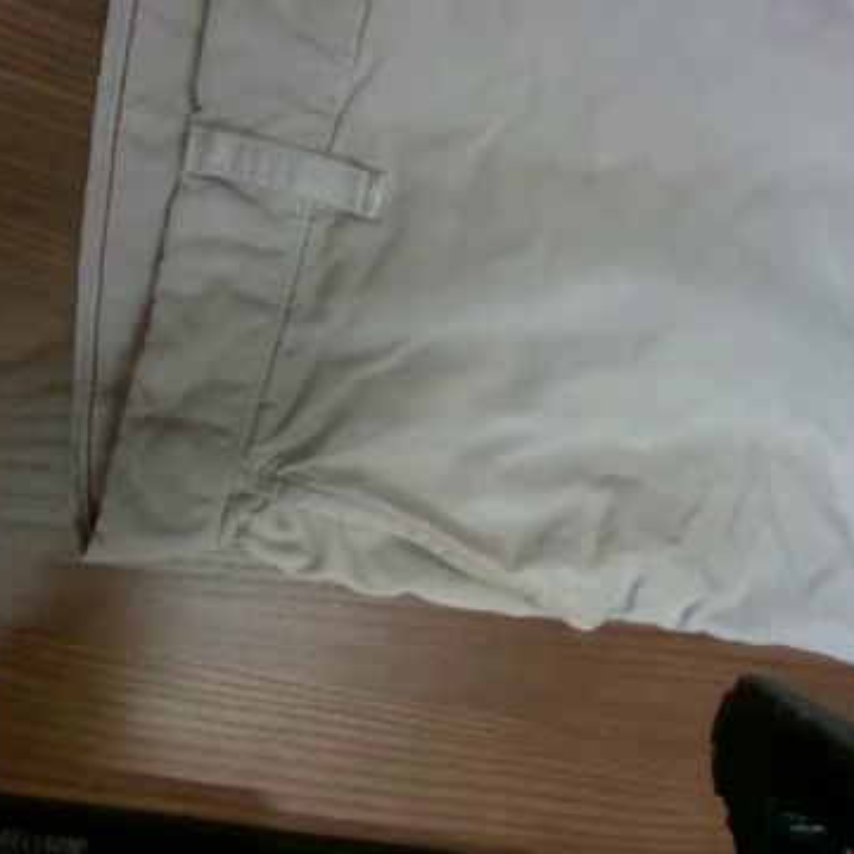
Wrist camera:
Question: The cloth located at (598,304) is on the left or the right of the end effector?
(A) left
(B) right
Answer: B

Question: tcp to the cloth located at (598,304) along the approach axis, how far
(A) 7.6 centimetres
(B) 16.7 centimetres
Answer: B

